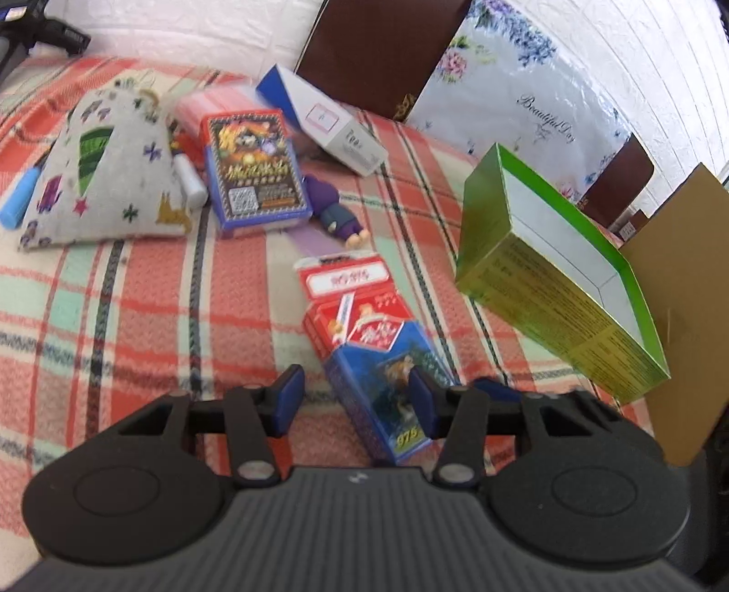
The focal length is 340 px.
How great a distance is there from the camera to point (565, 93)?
409 mm

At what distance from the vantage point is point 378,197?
0.913 feet

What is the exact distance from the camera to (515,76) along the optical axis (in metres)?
0.39

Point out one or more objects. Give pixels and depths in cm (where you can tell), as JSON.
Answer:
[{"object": "purple figure toy", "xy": [337, 210], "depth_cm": 22.3}, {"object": "white tube", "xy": [189, 180], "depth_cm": 18.3}, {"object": "white-and-blue carton", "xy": [324, 119], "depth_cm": 22.5}, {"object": "open green box", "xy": [565, 273]}, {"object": "patterned fabric pouch", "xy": [110, 173], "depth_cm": 13.0}, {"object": "cardboard sheet", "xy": [679, 292]}]

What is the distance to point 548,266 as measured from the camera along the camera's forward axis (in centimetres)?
21.0

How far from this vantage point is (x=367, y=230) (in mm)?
246

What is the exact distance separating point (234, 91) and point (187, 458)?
0.934ft

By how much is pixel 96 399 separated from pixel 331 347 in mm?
112

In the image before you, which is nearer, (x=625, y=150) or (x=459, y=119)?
(x=459, y=119)

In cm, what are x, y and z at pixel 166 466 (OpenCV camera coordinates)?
(-4.0, 3.6, 5.7)

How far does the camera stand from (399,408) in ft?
0.49

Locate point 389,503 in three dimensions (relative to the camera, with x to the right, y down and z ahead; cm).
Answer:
(0.6, 3.8, 5.3)

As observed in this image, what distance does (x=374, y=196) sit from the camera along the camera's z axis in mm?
277

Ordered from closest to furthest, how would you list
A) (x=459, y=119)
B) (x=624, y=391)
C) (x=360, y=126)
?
(x=360, y=126), (x=624, y=391), (x=459, y=119)

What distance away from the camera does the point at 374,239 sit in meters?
0.24

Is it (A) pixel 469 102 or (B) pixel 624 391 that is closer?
(B) pixel 624 391

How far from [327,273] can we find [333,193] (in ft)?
0.26

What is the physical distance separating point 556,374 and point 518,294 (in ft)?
0.28
